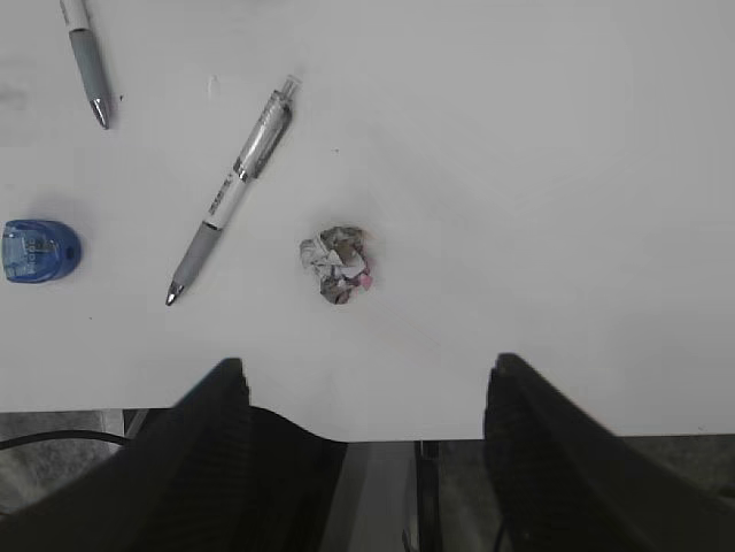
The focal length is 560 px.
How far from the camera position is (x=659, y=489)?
71 millimetres

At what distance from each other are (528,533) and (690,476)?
3.946 feet

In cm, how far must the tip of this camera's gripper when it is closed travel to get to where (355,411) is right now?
22.4

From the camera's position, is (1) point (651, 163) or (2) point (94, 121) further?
(2) point (94, 121)

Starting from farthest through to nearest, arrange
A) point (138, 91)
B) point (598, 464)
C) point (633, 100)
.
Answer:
1. point (138, 91)
2. point (633, 100)
3. point (598, 464)

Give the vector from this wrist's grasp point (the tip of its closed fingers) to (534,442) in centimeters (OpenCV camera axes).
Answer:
(2.7, 0.4, -3.2)

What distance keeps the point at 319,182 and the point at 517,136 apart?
4.43 inches

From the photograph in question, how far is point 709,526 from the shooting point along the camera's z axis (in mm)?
62

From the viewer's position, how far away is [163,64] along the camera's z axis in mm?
324

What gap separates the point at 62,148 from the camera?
335mm

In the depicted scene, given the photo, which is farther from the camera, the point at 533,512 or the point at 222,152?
the point at 222,152

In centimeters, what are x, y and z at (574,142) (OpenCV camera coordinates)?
(11.1, -6.0, 30.6)

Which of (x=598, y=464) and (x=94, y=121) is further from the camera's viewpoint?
(x=94, y=121)

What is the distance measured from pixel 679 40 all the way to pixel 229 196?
25.4cm

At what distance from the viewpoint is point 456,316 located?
322mm

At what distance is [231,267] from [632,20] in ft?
0.842

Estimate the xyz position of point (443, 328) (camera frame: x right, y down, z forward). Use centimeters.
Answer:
(4.3, 4.3, 32.4)

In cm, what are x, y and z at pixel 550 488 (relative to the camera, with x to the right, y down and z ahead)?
(2.6, 3.4, 8.3)

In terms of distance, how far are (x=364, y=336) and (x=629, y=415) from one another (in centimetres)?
15.6

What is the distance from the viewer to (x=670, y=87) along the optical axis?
29.8cm

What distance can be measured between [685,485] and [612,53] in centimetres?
27.8

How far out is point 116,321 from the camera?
34.2 cm

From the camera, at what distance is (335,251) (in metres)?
0.297

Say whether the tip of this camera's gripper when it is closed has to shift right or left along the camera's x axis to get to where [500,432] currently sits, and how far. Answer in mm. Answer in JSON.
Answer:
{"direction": "right", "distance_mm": 26}

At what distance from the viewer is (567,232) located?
312 mm

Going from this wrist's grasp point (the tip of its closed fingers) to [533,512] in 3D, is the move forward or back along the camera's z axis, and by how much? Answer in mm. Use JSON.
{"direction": "back", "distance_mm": 31}

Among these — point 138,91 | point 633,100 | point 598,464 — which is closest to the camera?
point 598,464
